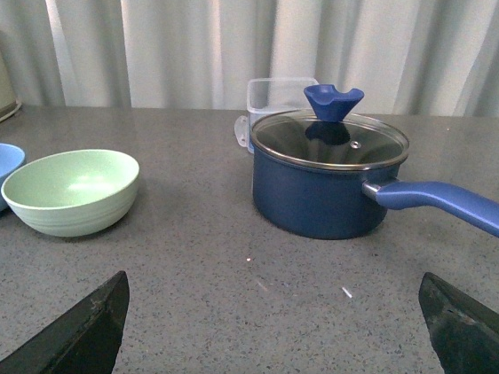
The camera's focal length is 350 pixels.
- What's the horizontal offset of the blue handle @ (450,206) from the tool tip in this view?
- 15.0 centimetres to the right
- How much more forward travel do the fingers need to be level with the blue handle @ (450,206)?
- 15.0 centimetres
